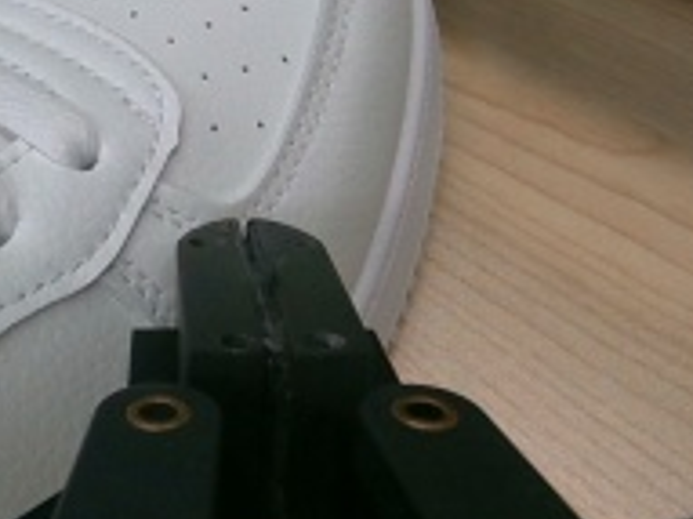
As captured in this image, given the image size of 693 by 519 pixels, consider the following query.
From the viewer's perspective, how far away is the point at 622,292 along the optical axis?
16.3cm

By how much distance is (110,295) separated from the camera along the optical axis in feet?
0.307

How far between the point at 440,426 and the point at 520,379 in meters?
0.088

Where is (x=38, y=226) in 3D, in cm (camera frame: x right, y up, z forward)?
(-3.8, 0.4, 9.1)

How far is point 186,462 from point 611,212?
12.6cm

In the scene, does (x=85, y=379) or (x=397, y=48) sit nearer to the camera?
(x=85, y=379)

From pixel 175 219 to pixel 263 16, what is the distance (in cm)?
4.5

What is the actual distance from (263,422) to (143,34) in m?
0.073

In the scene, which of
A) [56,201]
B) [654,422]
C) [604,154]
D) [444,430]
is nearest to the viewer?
[444,430]

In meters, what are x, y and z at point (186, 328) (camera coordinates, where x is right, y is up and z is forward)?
(-0.016, -0.007, 0.080)

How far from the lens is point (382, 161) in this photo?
13.2 centimetres

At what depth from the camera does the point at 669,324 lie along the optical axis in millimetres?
160

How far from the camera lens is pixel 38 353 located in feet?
0.287

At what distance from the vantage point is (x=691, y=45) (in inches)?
7.22

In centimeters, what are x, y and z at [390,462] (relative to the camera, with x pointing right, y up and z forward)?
(0.3, -1.7, 6.7)

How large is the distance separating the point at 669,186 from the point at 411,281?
0.177 ft

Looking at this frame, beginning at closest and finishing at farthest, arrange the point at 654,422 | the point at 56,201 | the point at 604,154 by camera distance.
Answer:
the point at 56,201, the point at 654,422, the point at 604,154

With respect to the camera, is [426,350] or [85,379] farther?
[426,350]

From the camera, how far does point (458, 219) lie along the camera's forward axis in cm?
17.0

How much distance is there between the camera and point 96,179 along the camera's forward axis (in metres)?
0.098

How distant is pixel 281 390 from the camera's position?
0.077 meters
